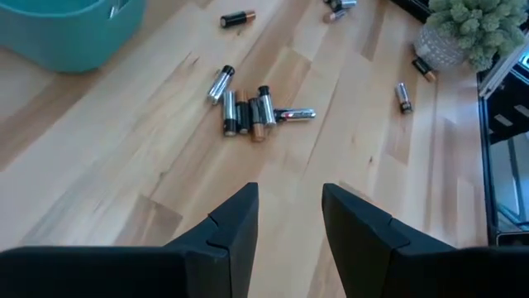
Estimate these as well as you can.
The axial distance from the jaws to the copper-topped battery at (240, 17) is 27.8 cm.
The teal bin at (67, 33) sits 20.2 cm from the gripper's fingertips.
Aligning the TCP with the copper-topped battery at (240, 17) requires a shift to the left.
